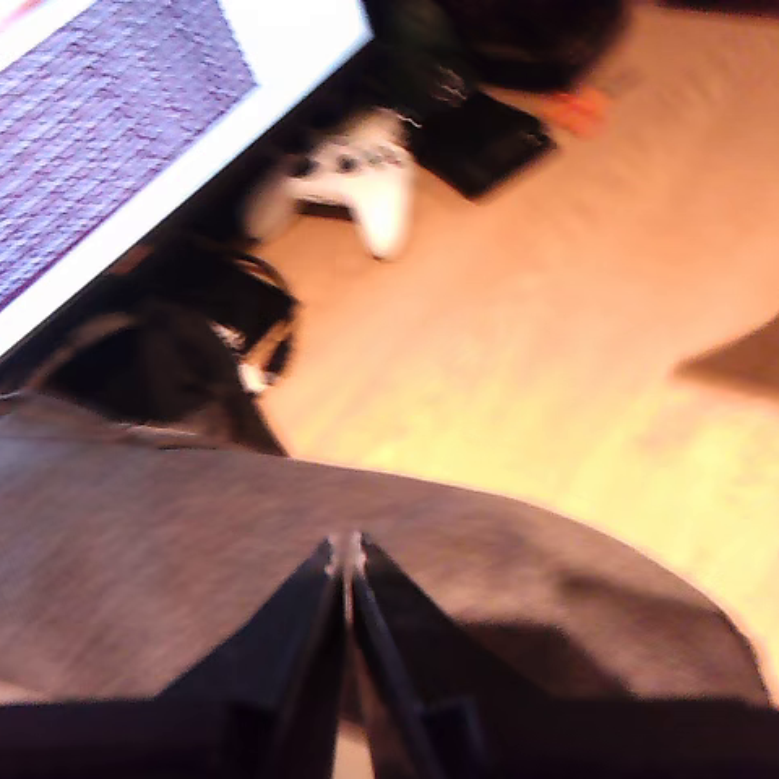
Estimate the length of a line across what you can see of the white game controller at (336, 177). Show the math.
Actual size ~ 11.7 cm
Opposite edges: (280, 168), (412, 189)
Size in the image = sqrt((412 - 280)**2 + (189 - 168)**2) = 134 px
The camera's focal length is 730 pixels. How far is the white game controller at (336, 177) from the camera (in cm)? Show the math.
Depth = focal length * actual size / size in the image = 730 * 11.7 / 134 = 63.7 cm
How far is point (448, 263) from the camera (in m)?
0.577
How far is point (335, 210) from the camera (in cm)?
65.4
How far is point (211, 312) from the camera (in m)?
0.606
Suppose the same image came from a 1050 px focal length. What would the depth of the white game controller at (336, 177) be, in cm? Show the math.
Depth = focal length * actual size / size in the image = 1050 * 11.7 / 134 = 91.7 cm
